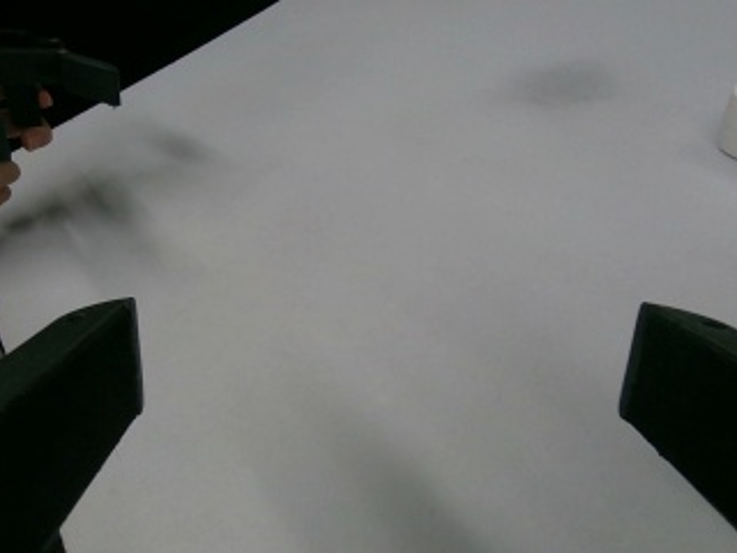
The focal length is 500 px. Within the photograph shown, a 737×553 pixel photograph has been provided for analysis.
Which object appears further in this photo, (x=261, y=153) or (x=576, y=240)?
(x=261, y=153)

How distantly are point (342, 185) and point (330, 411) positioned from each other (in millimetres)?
147

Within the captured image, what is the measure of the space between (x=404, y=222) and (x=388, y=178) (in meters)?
0.042

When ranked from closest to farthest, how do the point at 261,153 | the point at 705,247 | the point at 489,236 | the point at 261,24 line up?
the point at 705,247, the point at 489,236, the point at 261,153, the point at 261,24

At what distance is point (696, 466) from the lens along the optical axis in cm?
8.2

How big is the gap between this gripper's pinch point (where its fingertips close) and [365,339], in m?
0.103

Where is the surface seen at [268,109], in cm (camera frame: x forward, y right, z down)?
(39.2, -8.0, -13.3)

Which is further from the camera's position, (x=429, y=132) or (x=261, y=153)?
(x=261, y=153)

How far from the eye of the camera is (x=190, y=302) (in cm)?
25.7

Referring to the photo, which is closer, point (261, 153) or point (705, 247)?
point (705, 247)

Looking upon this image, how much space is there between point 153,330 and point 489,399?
16.8 centimetres

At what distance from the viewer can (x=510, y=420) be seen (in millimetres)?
175

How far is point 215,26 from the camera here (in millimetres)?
644

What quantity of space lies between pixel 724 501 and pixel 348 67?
0.393 meters

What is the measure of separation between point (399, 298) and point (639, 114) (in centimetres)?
16.5

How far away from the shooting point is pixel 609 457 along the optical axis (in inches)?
6.29

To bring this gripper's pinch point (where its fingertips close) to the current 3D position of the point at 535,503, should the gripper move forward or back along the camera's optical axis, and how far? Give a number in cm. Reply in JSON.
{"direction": "forward", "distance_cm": 4.3}

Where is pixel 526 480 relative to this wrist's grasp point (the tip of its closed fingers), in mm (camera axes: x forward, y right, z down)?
(48, 49, 57)

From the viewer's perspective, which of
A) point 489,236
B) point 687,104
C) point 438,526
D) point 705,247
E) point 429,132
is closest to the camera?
point 438,526

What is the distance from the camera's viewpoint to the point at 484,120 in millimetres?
303

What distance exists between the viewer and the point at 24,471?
0.192 feet

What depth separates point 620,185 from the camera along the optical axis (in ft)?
0.785

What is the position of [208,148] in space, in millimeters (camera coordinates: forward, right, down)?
(371, -122, -97)

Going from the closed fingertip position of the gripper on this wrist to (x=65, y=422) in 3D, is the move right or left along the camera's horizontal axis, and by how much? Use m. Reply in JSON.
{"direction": "left", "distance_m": 0.042}

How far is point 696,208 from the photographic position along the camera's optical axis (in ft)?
0.717

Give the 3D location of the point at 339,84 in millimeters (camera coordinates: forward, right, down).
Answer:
(389, -23, -150)

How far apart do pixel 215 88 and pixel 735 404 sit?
1.528 feet
